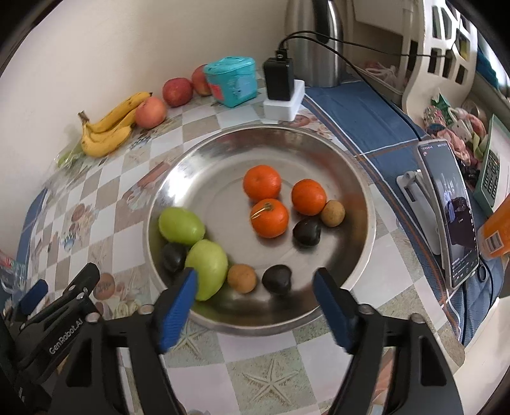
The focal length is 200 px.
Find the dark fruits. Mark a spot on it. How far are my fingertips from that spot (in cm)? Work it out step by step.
Where the fingertips would meet: at (255, 273), depth ≈ 12.9 cm
Dark fruits: at (277, 278), depth ≈ 15.6 cm
Forward = object depth - fingertip depth = 15.6 - 12.9 = 2.7 cm
Right of the fingertips ≈ 1.8 cm
Down from the fingertips ≈ 1.2 cm
Distance = √(forward² + right² + down²) = √(2.7² + 1.8² + 1.2²) = 3.5 cm
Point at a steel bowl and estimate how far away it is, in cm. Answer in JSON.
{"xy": [360, 179], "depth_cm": 16.9}
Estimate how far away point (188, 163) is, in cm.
22.8
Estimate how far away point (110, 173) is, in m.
0.298
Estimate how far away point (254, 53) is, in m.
0.374
